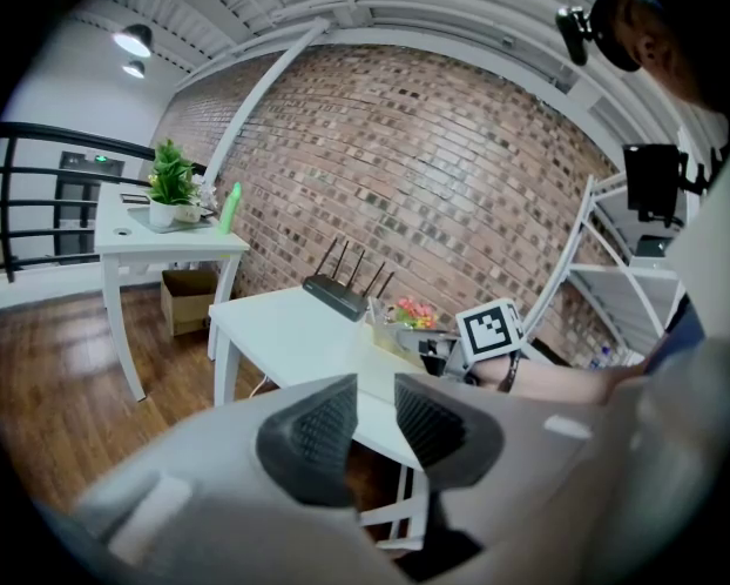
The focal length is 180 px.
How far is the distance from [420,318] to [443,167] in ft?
2.260

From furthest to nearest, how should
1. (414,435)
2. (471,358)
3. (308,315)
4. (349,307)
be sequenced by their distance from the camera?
1. (349,307)
2. (308,315)
3. (471,358)
4. (414,435)

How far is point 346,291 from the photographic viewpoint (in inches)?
28.86

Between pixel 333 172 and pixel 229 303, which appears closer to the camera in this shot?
pixel 229 303

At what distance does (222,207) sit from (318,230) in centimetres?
88.1

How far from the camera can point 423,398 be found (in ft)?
0.269

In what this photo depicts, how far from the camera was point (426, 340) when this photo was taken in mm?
255

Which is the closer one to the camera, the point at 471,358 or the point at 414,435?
the point at 414,435

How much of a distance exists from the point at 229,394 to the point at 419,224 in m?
0.977

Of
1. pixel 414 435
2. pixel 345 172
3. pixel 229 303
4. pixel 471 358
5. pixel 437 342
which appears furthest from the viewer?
pixel 345 172

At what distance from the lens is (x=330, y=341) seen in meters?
0.458

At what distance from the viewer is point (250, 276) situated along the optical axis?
3.344ft

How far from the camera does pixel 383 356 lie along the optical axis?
31.0 centimetres

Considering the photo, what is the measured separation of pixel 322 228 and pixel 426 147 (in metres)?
0.646

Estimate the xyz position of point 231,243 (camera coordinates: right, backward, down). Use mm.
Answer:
(-549, -617, -199)

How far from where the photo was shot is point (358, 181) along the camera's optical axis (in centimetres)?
77.1

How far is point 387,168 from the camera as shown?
2.387 ft

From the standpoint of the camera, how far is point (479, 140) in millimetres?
590

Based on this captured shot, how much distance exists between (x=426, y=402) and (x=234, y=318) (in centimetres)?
40.6

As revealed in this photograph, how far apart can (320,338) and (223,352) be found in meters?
0.273

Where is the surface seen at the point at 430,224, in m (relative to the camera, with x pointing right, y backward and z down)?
(0.287, -0.726, -0.298)

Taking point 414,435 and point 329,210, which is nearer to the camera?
point 414,435

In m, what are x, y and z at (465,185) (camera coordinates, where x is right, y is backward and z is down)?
(0.448, -0.655, -0.479)
